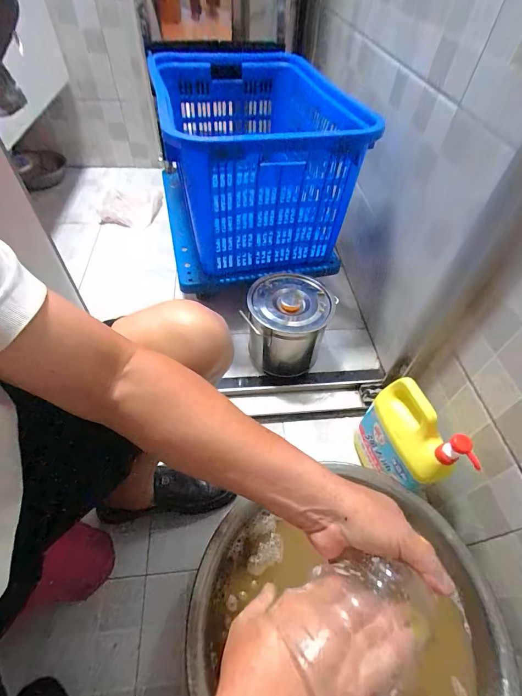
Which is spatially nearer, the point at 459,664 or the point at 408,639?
the point at 408,639

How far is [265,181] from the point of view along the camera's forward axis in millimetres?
727

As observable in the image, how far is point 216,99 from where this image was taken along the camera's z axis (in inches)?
42.54

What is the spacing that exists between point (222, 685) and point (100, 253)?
1.389m

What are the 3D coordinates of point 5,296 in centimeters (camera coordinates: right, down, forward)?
(-17.9, -3.6, 23.5)

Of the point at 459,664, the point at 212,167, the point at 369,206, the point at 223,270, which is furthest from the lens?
the point at 369,206

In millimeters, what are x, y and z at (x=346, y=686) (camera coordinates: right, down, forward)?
(64, 252, 249)

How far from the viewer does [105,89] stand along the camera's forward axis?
127.2 cm

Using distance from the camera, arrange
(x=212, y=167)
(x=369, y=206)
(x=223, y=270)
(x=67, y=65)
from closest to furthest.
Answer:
(x=212, y=167) → (x=223, y=270) → (x=369, y=206) → (x=67, y=65)

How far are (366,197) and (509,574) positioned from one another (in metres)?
0.966

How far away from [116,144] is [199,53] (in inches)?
25.15

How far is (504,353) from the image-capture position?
51.6 cm

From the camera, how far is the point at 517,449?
0.495m

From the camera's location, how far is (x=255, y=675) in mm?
238

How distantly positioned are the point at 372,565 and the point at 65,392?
309 mm

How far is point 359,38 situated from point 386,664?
133.9 cm

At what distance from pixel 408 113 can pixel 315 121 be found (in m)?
0.280

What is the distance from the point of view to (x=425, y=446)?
57.5cm

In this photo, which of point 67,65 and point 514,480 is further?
point 67,65

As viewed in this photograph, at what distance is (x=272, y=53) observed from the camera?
38.17 inches

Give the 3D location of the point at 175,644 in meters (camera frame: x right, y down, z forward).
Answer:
(-0.150, 0.516, 0.585)

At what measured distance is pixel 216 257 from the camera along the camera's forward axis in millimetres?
848

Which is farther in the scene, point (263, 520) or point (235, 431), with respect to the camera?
point (263, 520)
